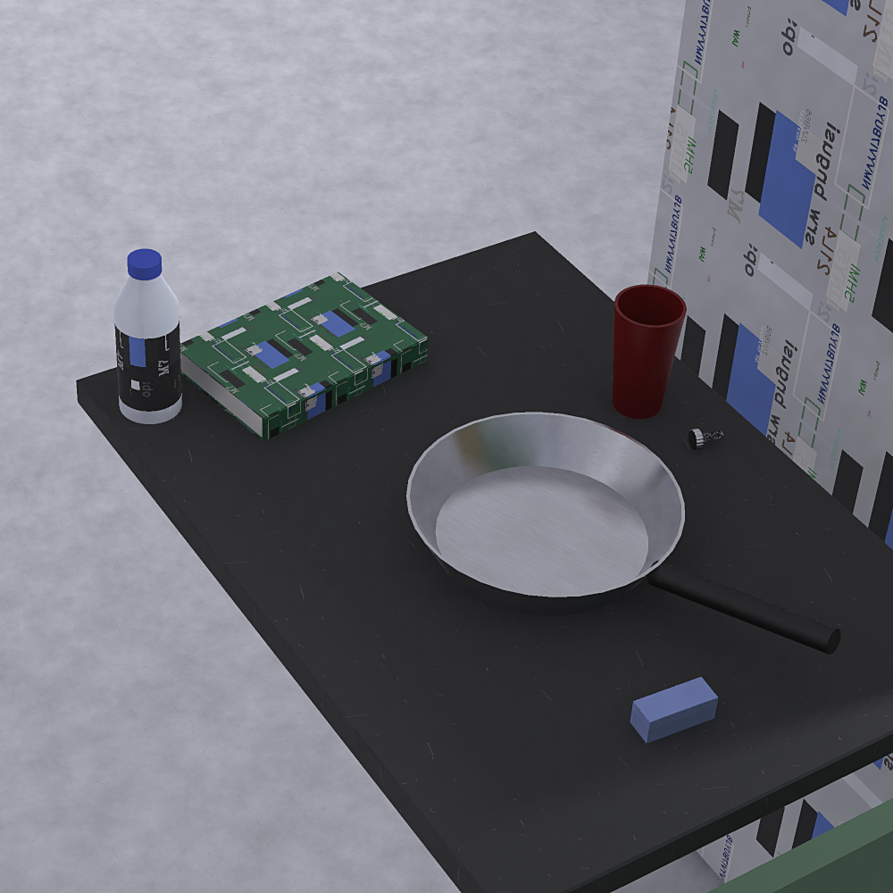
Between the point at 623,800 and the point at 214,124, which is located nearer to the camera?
the point at 623,800

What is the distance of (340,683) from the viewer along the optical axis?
1.757 metres

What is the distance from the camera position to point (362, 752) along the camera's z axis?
5.638ft

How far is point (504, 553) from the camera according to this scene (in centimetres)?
188.0

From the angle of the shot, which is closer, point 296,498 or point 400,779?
point 400,779

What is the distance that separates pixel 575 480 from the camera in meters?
1.958

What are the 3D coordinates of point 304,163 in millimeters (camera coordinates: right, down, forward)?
(-254, -508, 3920)

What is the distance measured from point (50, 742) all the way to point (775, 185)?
1.247 metres

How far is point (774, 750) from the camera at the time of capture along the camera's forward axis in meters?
1.726

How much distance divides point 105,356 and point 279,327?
1.440 m

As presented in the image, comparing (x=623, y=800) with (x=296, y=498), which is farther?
(x=296, y=498)

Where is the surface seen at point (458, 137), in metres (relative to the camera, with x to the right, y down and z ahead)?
(0.022, -0.570, 4.016)

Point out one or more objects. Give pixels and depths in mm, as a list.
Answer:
- book (301,354): 2041 mm
- cup (644,347): 1974 mm

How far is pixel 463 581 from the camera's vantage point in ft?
5.977

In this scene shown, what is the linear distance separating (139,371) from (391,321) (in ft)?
0.867

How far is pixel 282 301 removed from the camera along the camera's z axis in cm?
210.4

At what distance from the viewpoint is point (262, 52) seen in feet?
13.827

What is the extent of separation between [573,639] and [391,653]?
15.3 cm
